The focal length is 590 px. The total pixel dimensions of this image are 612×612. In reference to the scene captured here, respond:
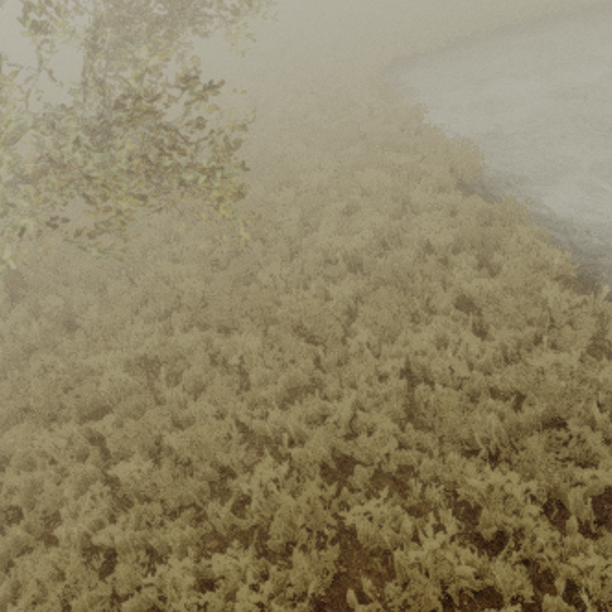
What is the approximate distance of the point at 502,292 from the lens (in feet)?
29.4

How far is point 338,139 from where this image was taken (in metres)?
14.7

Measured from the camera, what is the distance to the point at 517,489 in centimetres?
627

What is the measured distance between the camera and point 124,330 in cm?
1001

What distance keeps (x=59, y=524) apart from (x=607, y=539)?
6.05 metres

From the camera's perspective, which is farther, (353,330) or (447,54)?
(447,54)

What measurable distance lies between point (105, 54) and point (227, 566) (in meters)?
8.22

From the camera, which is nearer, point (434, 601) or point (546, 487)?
point (434, 601)

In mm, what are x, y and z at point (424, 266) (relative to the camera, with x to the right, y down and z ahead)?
(1877, -706, 9692)

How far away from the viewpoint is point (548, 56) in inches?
704

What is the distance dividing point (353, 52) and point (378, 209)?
460 inches

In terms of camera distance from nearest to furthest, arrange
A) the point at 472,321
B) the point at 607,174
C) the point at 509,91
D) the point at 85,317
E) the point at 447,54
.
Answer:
1. the point at 472,321
2. the point at 85,317
3. the point at 607,174
4. the point at 509,91
5. the point at 447,54

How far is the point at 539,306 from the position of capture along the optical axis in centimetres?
885

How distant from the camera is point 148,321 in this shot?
1049 cm

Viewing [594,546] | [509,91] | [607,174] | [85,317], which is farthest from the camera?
[509,91]

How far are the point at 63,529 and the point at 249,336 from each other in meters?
3.36

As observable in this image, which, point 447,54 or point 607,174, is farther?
point 447,54

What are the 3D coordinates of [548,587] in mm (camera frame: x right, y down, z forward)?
(2238, 2569, 6203)

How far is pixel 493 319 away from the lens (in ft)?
28.1

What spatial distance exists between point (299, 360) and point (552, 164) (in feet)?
25.2

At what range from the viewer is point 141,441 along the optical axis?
8024mm

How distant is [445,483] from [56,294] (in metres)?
8.25

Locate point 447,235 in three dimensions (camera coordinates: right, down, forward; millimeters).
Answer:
(2357, -1273, 10172)
